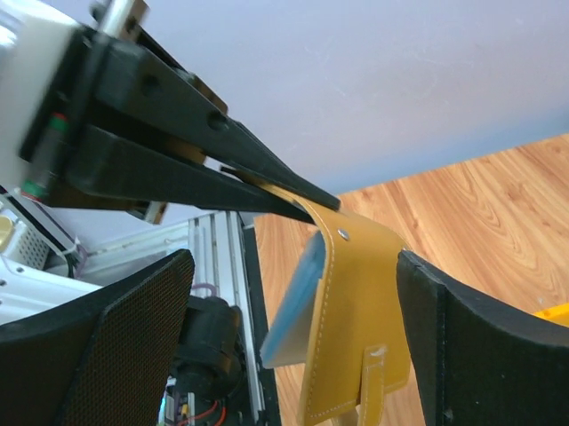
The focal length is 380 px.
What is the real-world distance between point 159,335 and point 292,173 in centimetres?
9.6

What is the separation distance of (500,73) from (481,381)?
0.67 metres

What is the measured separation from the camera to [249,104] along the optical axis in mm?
576

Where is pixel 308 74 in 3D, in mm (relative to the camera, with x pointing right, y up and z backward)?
(36, 203, -559)

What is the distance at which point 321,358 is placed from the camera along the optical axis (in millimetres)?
144

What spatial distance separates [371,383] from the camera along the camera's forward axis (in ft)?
0.53

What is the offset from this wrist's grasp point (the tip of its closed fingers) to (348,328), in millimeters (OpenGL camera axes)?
(22, -29, -5)

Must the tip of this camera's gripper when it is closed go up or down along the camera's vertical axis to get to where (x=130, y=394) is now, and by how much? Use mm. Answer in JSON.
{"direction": "down", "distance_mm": 28}

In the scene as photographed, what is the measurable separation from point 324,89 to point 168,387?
47.1cm

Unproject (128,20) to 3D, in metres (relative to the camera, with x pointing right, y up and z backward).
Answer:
(-0.055, 0.068, -0.136)

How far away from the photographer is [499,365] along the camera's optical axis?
0.07 m

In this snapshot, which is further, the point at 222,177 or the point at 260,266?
the point at 260,266

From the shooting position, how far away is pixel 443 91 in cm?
60.9

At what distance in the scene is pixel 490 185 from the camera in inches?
24.25

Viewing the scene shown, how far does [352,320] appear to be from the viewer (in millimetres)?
156

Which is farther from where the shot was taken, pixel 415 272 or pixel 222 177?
pixel 222 177

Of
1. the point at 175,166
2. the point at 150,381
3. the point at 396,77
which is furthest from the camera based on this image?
the point at 396,77

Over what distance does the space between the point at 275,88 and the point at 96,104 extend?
18.16 inches

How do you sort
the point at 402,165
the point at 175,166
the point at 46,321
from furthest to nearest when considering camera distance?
the point at 402,165 → the point at 175,166 → the point at 46,321

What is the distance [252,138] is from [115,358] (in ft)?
0.35

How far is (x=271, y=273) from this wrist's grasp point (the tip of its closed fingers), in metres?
0.45

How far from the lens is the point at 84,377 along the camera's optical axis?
81 millimetres

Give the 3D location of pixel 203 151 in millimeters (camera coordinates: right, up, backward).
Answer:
(-34, 26, -162)

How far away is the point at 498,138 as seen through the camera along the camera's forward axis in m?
0.69

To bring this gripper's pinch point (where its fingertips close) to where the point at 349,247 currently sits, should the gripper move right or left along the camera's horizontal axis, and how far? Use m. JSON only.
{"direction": "right", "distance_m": 0.023}

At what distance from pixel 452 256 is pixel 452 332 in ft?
1.63

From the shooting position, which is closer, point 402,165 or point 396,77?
point 396,77
